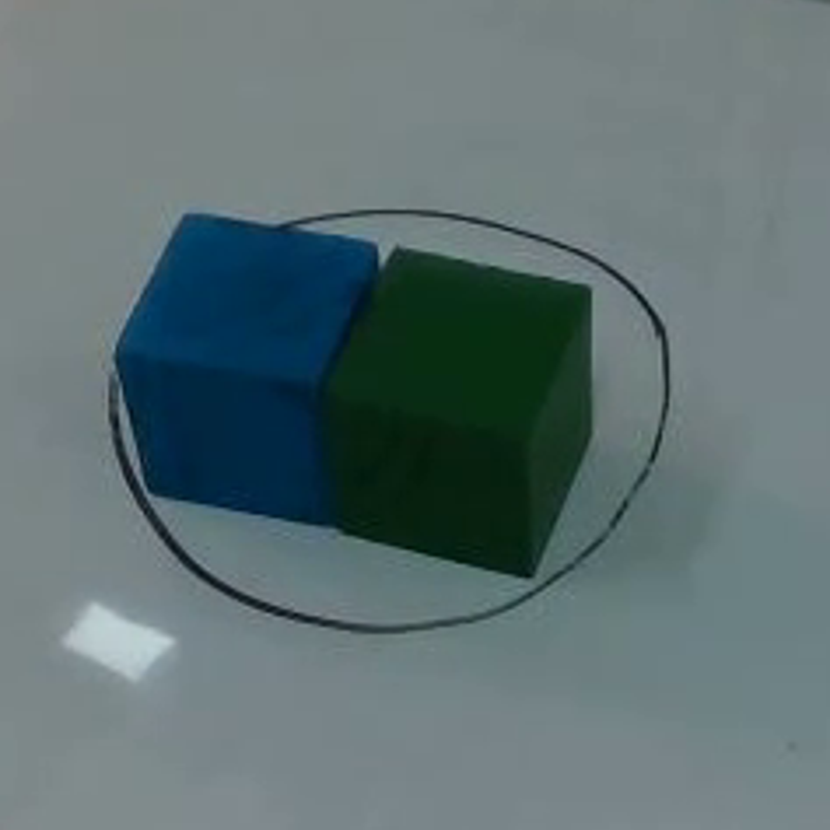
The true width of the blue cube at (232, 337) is 0.048 m.
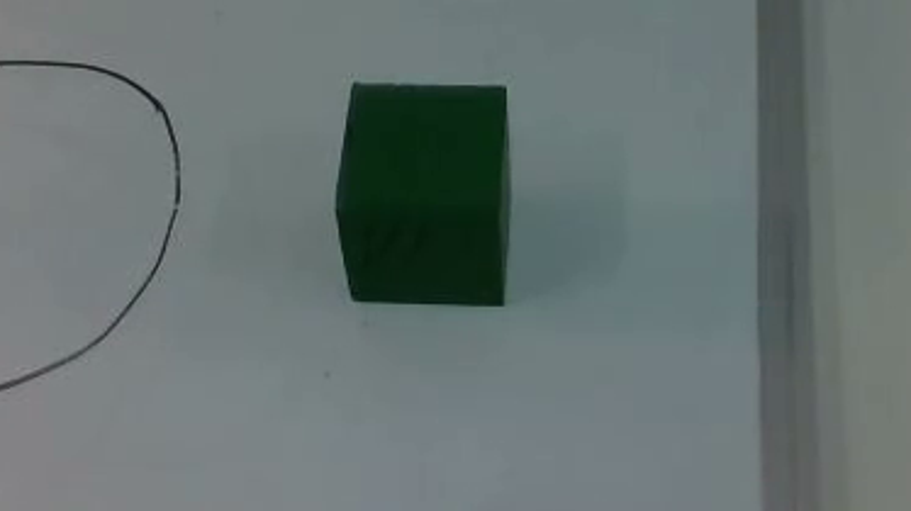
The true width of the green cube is 0.050 m.
